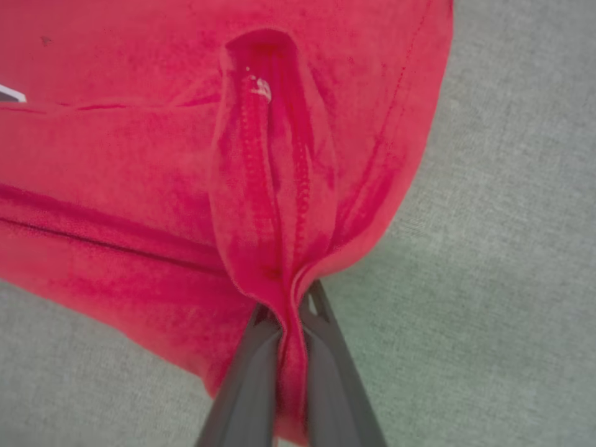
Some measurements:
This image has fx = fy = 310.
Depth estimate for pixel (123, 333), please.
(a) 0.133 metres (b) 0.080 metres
(a) 0.133 metres
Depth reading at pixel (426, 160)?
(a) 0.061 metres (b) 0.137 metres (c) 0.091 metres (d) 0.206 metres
(b) 0.137 metres
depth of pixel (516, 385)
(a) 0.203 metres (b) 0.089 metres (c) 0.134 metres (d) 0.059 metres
(c) 0.134 metres
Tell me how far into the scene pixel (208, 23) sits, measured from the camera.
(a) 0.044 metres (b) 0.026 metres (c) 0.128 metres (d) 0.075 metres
(c) 0.128 metres
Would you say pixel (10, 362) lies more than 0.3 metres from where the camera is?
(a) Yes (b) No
(b) No
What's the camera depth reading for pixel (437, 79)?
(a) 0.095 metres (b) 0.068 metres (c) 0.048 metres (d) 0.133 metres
(d) 0.133 metres
